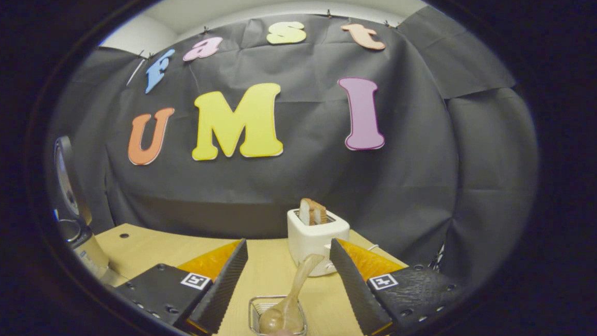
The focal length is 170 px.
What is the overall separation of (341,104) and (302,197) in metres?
0.392

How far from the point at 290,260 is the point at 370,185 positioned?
39.2cm

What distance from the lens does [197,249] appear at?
0.446 metres

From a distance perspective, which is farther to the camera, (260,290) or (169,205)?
(169,205)

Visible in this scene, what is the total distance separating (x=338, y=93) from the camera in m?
0.566

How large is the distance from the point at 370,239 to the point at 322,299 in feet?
1.329

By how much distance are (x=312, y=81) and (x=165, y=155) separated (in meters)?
0.691

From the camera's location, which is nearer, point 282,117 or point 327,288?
point 327,288

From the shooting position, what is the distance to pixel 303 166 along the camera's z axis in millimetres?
552

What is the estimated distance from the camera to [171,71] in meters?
0.582

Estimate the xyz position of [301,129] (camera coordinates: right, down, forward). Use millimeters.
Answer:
(10, -147, 560)

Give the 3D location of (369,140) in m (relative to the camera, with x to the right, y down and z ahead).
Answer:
(0.246, -0.110, 0.552)

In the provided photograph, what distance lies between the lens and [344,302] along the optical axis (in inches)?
8.72

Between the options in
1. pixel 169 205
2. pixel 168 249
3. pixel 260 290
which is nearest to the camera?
pixel 260 290

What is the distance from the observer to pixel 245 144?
559 mm

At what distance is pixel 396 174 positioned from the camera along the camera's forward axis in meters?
0.559

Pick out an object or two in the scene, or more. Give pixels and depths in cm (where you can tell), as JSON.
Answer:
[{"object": "spoon", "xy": [289, 299]}, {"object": "toaster", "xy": [315, 237], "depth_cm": 30.8}, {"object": "holder", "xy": [252, 315]}]

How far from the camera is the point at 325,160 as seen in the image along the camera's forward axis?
55.4cm
